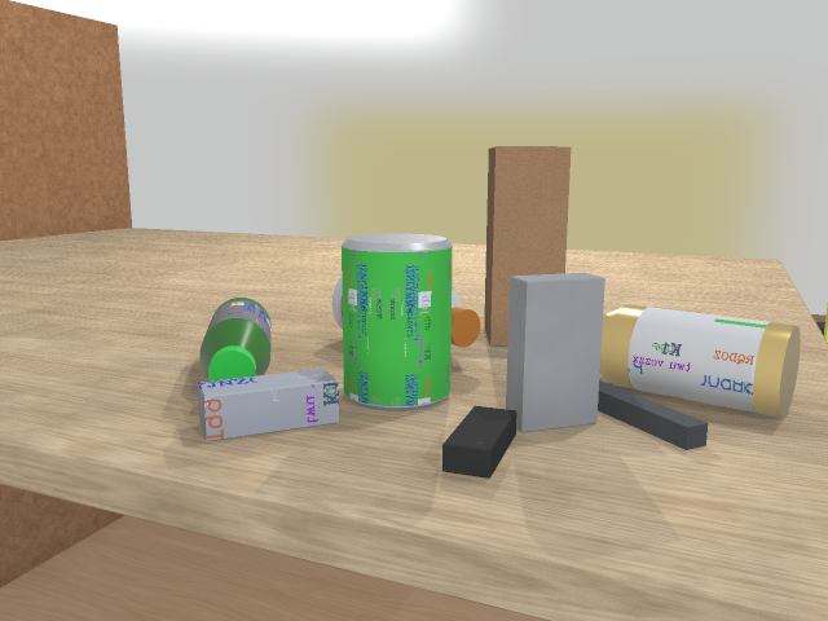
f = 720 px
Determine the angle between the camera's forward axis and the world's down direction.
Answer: About 78 degrees.
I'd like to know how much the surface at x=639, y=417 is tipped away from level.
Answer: About 89 degrees.
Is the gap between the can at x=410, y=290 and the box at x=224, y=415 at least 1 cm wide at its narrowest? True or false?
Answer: True.
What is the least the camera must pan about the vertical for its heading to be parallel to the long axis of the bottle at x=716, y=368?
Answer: About 53 degrees.
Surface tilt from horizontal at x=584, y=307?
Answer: About 90 degrees.
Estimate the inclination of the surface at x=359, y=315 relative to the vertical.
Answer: About 0 degrees.
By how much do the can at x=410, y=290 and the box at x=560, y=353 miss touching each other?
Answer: About 5 cm.
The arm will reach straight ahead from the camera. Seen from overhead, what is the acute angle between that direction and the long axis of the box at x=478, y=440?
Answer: About 20 degrees.
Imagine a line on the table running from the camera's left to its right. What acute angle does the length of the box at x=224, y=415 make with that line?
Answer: About 23 degrees.
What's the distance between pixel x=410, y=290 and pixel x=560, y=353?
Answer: About 10 cm.
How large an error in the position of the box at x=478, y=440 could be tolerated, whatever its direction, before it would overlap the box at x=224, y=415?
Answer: About 8 cm.
